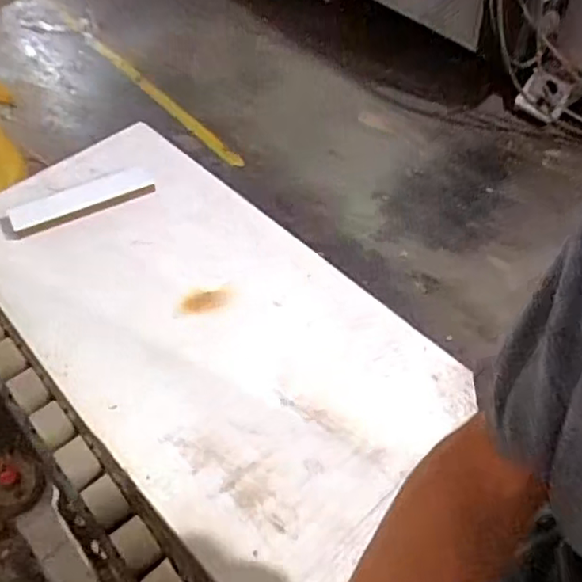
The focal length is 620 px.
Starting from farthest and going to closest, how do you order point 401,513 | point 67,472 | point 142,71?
point 142,71 → point 67,472 → point 401,513

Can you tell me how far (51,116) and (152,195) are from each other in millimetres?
1696

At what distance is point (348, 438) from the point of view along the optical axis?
64.6 cm

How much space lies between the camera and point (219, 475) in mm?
611

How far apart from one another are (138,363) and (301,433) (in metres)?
0.20

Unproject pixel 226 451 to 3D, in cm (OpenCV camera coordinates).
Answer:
(-6.6, 16.3, 62.7)

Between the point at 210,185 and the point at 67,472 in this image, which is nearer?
the point at 67,472

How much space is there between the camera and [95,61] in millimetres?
2458

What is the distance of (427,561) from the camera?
1.187 ft

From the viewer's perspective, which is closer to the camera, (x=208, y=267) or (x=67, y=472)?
(x=67, y=472)

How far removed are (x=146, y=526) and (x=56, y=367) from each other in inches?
11.64

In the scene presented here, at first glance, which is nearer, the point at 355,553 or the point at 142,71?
the point at 355,553

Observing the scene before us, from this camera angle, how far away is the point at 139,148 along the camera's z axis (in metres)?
0.89

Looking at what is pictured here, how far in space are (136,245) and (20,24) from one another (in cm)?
215.1

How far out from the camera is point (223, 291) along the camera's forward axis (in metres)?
0.77

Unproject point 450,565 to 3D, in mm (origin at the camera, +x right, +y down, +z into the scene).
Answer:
(93, 161, 362)

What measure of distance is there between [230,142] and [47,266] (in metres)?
1.79

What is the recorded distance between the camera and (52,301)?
2.499ft

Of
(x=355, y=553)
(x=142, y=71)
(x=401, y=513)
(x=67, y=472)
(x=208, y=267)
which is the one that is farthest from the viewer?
(x=142, y=71)

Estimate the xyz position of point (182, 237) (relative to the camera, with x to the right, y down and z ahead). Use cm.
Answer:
(-14.2, -7.0, 80.8)

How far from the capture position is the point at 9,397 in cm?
50.3

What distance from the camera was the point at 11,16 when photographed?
2453 mm

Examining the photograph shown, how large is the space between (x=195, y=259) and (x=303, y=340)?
0.18 meters
